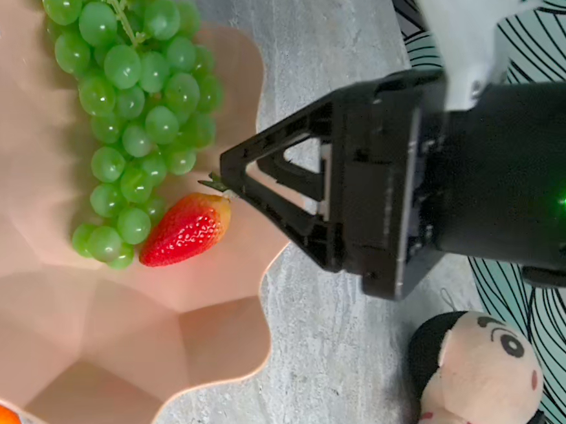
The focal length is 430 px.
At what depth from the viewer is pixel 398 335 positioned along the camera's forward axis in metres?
0.46

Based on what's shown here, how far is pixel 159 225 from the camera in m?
0.24

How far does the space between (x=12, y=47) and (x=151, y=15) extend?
0.08 m

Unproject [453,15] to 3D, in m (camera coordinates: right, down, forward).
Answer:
(0.050, -0.055, 0.166)

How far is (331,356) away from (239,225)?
16.2 centimetres

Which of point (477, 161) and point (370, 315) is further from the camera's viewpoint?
point (370, 315)

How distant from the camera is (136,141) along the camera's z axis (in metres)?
0.23

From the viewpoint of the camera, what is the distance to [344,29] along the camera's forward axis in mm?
515

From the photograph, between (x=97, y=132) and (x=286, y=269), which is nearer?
(x=97, y=132)

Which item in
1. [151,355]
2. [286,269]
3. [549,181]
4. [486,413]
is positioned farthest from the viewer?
[486,413]

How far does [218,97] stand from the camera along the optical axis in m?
0.26

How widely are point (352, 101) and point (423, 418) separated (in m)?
0.36

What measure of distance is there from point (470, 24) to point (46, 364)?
20.5 cm

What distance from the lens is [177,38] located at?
23.6 centimetres

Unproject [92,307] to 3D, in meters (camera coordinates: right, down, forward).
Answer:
(-0.106, 0.049, 0.224)

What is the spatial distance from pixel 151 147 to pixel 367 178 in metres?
0.13

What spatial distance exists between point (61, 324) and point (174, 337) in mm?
65

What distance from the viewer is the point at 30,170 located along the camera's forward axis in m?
0.23

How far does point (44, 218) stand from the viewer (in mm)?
225

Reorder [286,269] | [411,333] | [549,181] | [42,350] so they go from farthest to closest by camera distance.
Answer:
[411,333]
[286,269]
[42,350]
[549,181]

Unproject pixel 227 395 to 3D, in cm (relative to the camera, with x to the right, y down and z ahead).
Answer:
(-3.8, 12.1, 29.5)

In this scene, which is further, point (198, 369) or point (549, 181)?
point (198, 369)

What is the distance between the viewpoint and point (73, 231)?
235 mm
